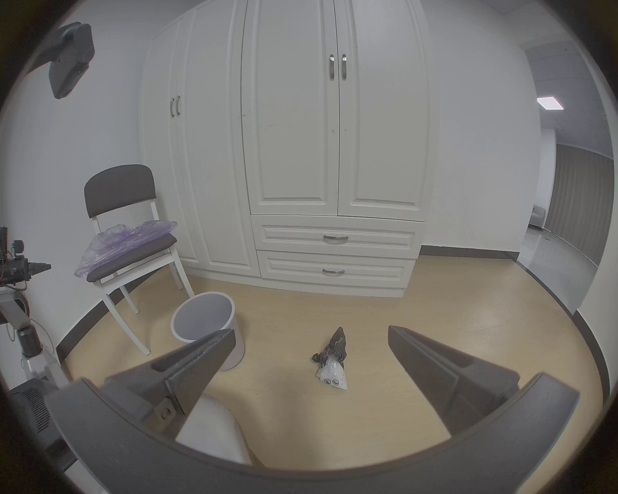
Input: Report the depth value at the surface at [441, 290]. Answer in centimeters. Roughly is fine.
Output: Roughly 86 centimeters from the viewpoint.
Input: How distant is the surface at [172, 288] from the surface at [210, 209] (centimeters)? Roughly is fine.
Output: Estimated: 65 centimeters.
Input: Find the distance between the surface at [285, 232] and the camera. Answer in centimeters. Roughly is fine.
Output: Close to 76 centimeters.
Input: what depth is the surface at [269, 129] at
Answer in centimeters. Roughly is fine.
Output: 57 centimeters, roughly.
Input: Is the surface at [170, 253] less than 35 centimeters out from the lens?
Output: No
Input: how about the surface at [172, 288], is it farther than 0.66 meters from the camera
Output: Yes
